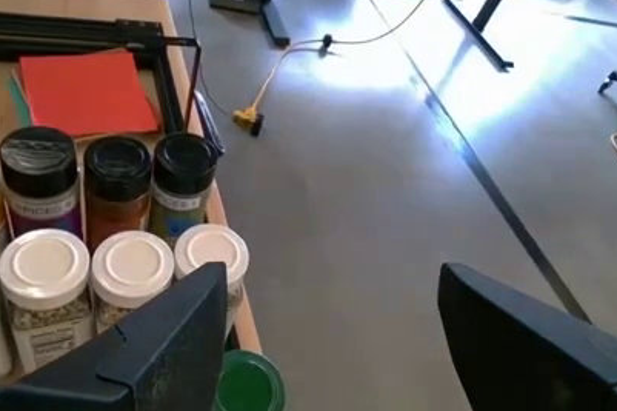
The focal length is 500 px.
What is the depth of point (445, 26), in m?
2.956
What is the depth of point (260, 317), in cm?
135.5
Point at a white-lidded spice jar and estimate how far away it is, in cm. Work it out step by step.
Pixel: (45, 262)
Edges: (7, 307), (86, 287)
Size in pixels = √((86 − 7)² + (307 − 287)²) = 81 px
Real size ≈ 4.2 cm
Distance = focal length × real size / size in pixels = 500 × 4.2 / 81 = 25.9 cm
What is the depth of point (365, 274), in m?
1.550
